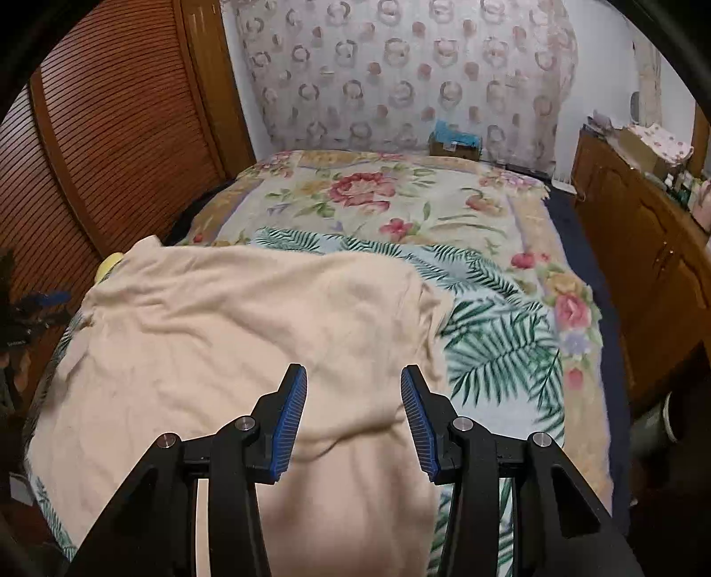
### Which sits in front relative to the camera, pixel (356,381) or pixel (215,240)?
Pixel (356,381).

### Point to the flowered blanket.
(378,195)

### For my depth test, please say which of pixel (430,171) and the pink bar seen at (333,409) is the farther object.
Pink bar not found.

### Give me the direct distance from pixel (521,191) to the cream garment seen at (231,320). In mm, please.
1148 millimeters.

